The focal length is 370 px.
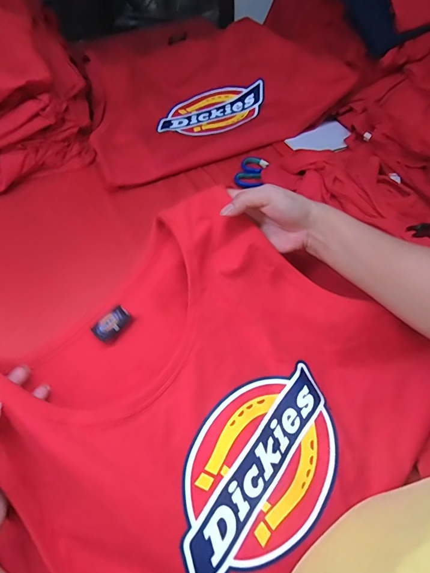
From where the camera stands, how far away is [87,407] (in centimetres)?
34.3

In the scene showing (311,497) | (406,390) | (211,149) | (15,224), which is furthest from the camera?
(211,149)

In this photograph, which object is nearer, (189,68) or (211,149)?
(211,149)

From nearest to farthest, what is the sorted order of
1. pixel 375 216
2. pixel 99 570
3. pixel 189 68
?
pixel 99 570
pixel 375 216
pixel 189 68

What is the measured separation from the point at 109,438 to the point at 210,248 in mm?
220

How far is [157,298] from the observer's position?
1.334 feet

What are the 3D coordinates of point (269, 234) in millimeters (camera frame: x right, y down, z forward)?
(65, -61, 440)

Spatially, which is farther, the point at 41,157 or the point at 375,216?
the point at 41,157

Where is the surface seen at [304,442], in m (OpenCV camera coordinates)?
(0.092, 0.160, 0.383)

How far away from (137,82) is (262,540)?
0.77 metres

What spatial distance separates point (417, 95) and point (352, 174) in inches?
9.06

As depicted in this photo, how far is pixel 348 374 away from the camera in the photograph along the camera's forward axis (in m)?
0.42

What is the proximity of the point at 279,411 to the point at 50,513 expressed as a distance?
0.752ft

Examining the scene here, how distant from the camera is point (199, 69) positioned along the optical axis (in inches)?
30.16

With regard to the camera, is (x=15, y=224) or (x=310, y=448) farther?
(x=15, y=224)

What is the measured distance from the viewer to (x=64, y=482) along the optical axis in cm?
30.9

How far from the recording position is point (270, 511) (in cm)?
34.6

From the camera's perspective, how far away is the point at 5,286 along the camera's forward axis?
1.820 feet

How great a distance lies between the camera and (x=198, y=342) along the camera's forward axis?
15.58 inches

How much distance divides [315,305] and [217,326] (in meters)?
0.12

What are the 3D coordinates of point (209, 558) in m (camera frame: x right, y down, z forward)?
(-0.004, 0.229, 0.314)

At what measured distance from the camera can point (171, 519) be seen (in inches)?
12.60

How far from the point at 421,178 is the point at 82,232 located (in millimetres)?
552
